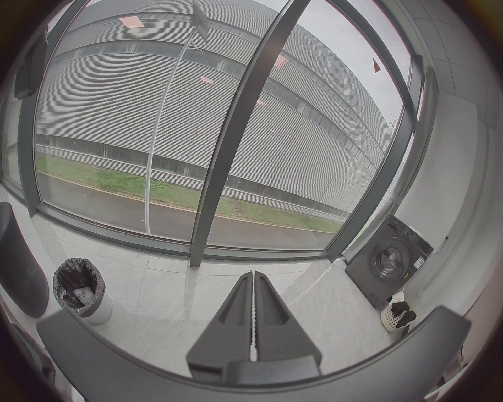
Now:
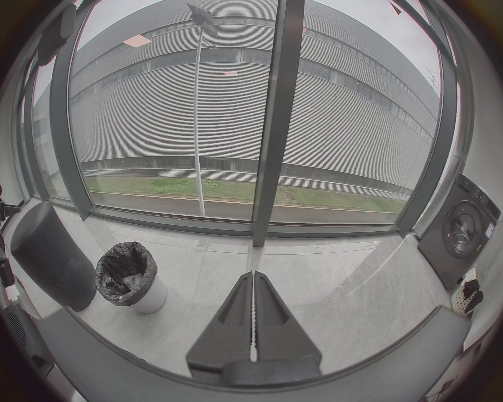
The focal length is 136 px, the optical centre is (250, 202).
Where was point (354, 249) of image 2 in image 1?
[282, 272]
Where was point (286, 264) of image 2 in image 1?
[219, 284]
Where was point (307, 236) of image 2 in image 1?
[240, 259]
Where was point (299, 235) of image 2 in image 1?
[233, 258]
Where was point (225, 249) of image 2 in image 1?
[164, 268]
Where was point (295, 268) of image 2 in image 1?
[226, 288]
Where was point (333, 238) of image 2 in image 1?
[264, 261]
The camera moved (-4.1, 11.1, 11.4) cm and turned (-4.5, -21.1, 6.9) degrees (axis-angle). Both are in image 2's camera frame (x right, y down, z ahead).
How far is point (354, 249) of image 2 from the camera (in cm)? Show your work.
In image 1: (282, 272)
Lens distortion: too large to triangulate
Depth: about 77.0 cm
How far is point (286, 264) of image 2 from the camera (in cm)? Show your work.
In image 1: (219, 284)
Lens distortion: too large to triangulate
Depth: about 67.3 cm
